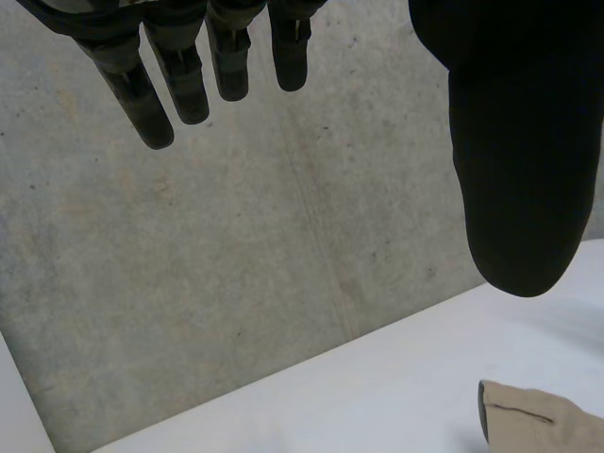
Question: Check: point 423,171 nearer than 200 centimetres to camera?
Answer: yes

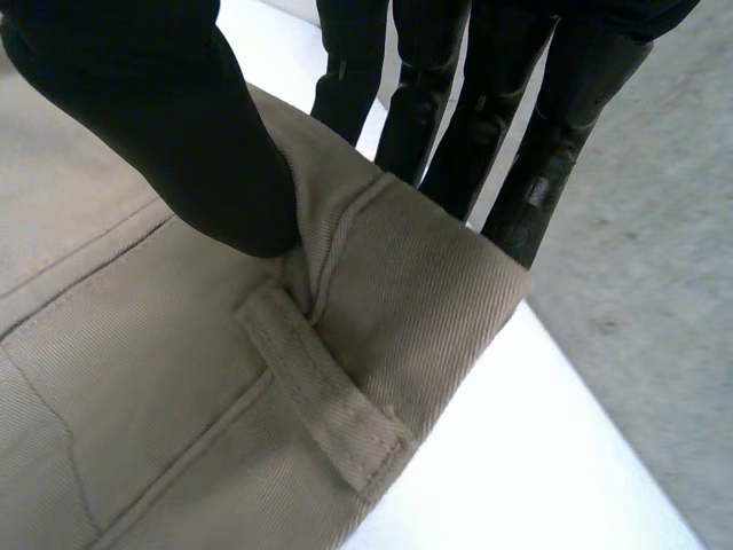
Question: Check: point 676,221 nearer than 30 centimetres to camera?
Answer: no

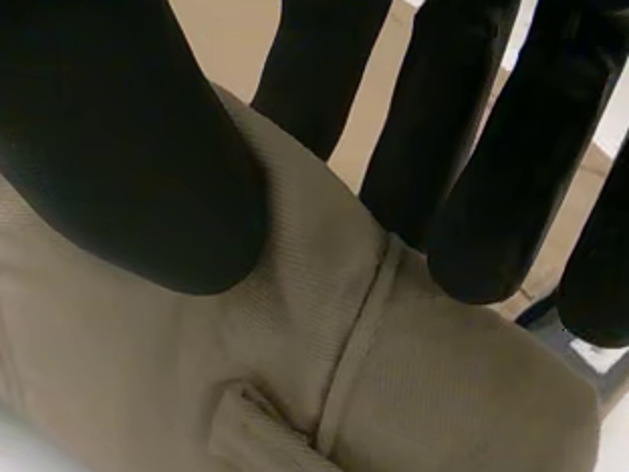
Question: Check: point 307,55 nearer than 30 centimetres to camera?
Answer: yes

